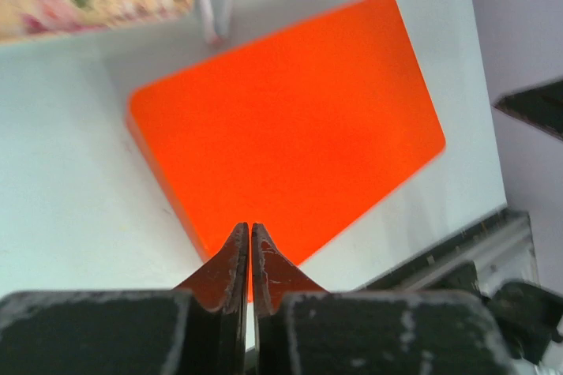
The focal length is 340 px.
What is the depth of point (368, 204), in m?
0.351
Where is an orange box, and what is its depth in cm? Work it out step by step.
Pixel: (285, 132)
Edge pixels: (253, 42), (331, 237)
Apparent size = √((331 - 253)² + (237 - 42)²) = 210 px
Real size ≈ 19.3 cm
Depth = focal length · real size / apparent size = 340 · 19.3 / 210 = 31.2 cm
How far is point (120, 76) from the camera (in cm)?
30.9
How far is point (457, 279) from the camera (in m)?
0.529
